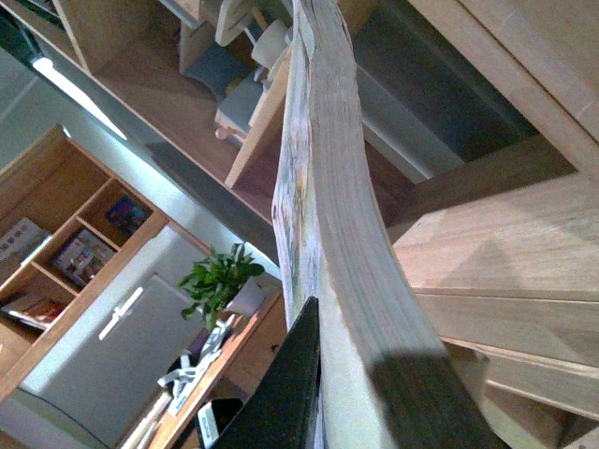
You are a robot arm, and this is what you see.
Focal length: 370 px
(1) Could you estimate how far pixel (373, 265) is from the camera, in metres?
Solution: 0.074 metres
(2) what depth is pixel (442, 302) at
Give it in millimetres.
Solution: 563 millimetres
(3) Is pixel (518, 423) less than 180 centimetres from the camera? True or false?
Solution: True
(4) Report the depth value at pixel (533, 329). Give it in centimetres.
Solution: 45.5 centimetres
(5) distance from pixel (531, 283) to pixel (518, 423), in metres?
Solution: 0.707 metres
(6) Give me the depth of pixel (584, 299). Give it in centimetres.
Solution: 34.5 centimetres
